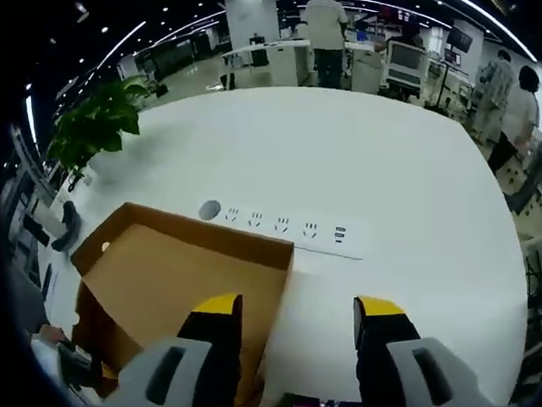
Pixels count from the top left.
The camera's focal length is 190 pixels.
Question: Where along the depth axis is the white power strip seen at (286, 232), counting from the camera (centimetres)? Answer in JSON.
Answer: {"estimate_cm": 27.0}

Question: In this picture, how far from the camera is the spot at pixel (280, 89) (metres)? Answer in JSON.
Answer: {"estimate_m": 0.631}

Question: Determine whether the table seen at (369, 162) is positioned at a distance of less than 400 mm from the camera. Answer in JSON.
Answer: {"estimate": true}

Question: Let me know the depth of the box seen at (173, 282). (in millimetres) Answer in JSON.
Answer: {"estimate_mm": 200}

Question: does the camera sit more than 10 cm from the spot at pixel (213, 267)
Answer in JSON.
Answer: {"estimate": true}

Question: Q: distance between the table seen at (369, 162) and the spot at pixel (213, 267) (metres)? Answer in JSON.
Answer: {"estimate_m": 0.326}

